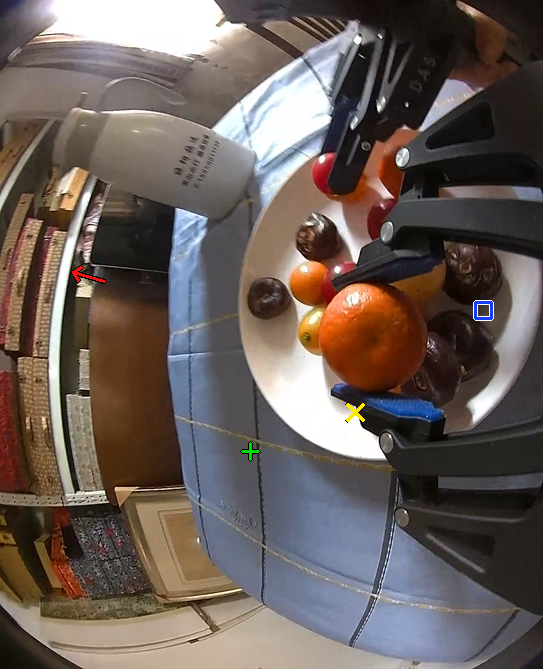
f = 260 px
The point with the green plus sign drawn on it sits 29.5 cm from the camera.
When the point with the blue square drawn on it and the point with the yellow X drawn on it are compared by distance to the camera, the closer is the point with the blue square drawn on it.
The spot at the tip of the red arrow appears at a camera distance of 84.9 cm.
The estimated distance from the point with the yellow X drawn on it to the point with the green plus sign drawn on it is 16.6 cm.
